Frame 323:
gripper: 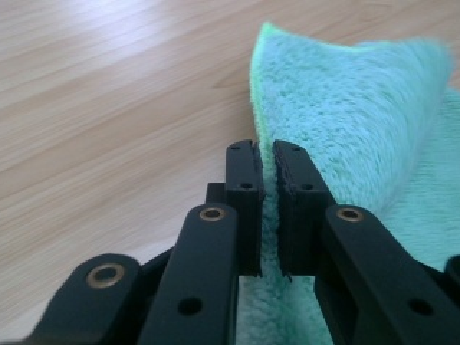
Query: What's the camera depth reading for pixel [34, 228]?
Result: 139 mm
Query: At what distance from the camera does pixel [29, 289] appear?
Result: 128 mm
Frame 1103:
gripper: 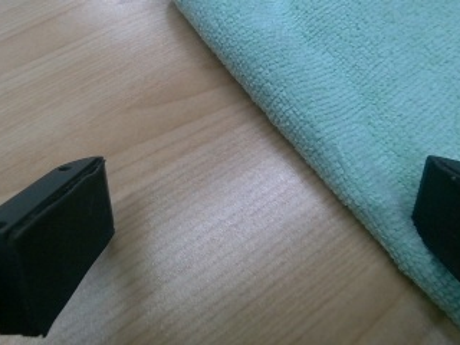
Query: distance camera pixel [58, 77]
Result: 128 mm
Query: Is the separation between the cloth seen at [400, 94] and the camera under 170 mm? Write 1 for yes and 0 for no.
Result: 1
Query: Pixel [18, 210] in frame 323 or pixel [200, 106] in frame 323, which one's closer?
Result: pixel [18, 210] in frame 323
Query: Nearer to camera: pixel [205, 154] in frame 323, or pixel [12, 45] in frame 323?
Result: pixel [205, 154] in frame 323
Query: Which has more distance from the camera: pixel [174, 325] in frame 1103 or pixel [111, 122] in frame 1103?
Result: pixel [111, 122] in frame 1103
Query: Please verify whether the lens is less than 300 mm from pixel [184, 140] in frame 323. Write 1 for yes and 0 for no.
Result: 1
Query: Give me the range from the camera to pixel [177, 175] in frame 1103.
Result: 108 mm
